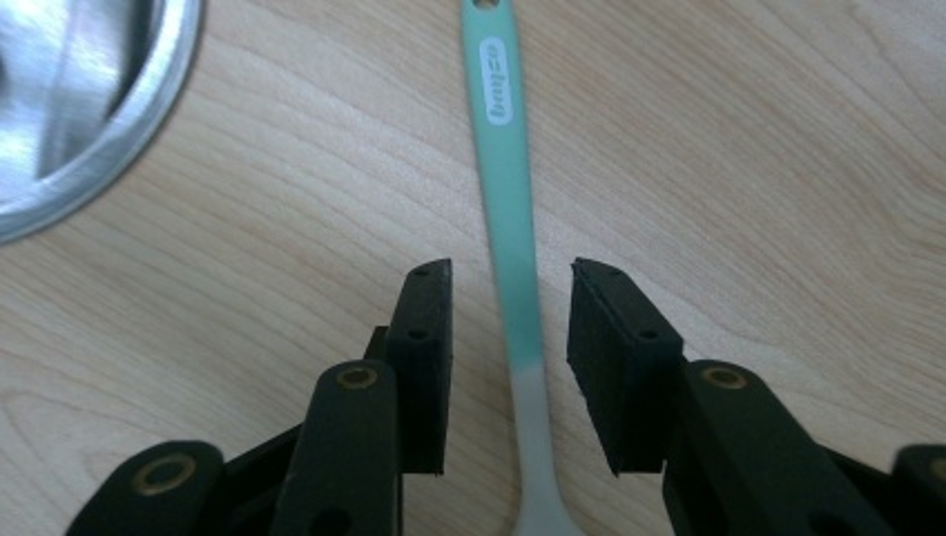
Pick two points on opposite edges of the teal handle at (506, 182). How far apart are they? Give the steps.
True span: about 1.3 cm
Edges: (482, 186), (530, 180)
Span in the image = sqrt((530 - 482)^2 + (186 - 180)^2) = 48 px
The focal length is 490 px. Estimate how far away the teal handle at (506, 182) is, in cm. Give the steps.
Distance = focal length * true span / span in the image = 490 * 1.3 / 48 = 13.3 cm
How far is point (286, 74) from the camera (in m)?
0.135
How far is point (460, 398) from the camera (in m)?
0.132
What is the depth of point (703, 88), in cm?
13.6
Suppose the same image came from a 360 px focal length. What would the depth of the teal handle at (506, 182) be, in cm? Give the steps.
Distance = focal length * true span / span in the image = 360 * 1.3 / 48 = 9.8 cm
